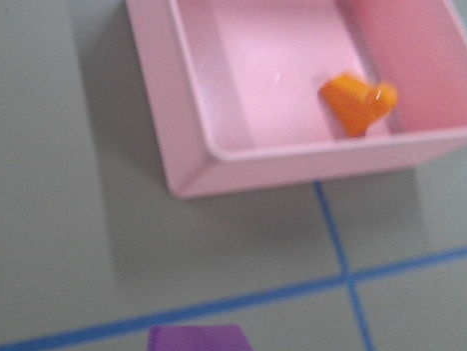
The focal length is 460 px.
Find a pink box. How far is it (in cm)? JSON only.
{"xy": [250, 10], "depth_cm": 47.8}
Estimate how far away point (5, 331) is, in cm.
31.0
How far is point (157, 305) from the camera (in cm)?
34.5
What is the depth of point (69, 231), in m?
0.347
